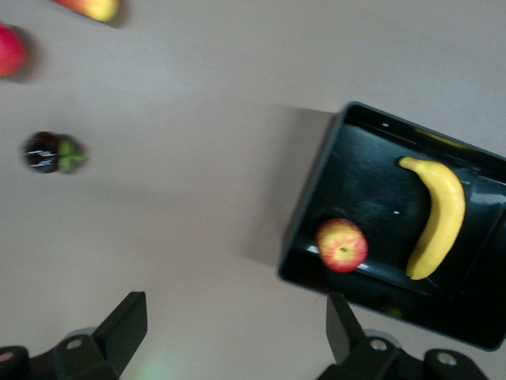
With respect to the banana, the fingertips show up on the left side of the frame.
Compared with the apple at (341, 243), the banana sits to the right in the photo.
